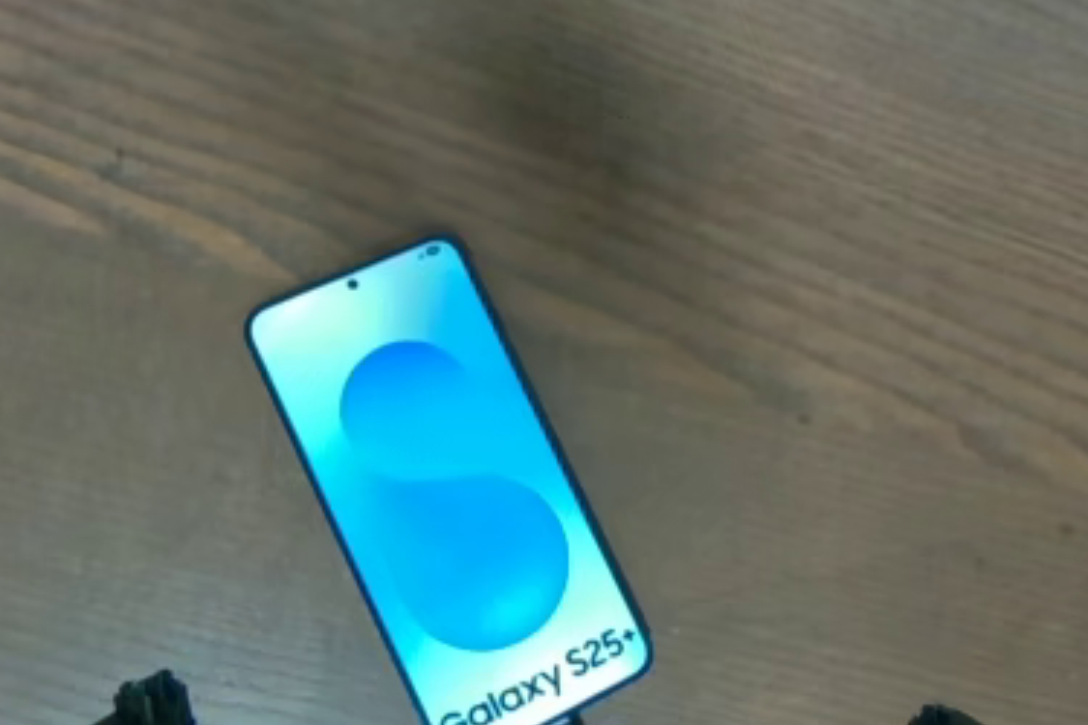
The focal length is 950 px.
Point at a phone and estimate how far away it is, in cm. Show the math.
Location: (454, 500)
Edge pixels: (345, 273), (554, 716)
Size in pixels = √((554 − 345)² + (716 − 273)²) = 490 px
Physical size ≈ 15.7 cm
Depth = focal length × physical size ÷ size in pixels = 950 × 15.7 ÷ 490 = 30.4 cm
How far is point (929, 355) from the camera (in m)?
0.349
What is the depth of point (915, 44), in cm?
37.0
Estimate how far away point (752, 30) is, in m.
0.358
